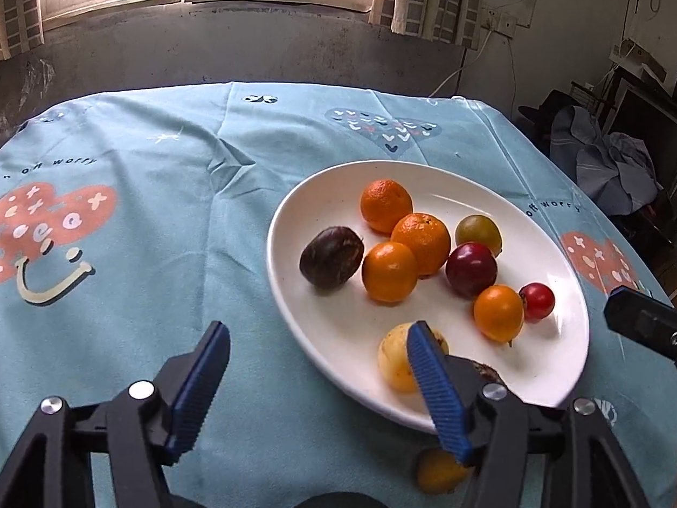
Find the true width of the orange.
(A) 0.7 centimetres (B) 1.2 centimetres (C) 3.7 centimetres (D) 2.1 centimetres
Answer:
(C)
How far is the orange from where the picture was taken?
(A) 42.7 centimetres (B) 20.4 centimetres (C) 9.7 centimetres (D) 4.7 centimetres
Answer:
(B)
